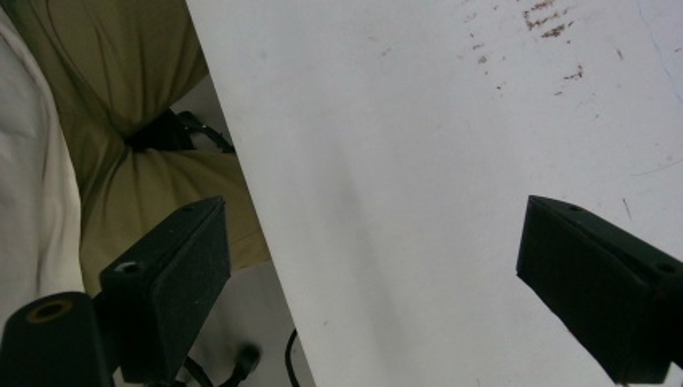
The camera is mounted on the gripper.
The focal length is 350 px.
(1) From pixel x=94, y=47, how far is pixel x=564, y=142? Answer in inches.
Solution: 18.0
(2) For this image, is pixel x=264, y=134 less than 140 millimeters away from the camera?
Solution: No
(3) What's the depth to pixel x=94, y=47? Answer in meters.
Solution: 0.375
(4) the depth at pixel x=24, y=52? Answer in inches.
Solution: 13.1
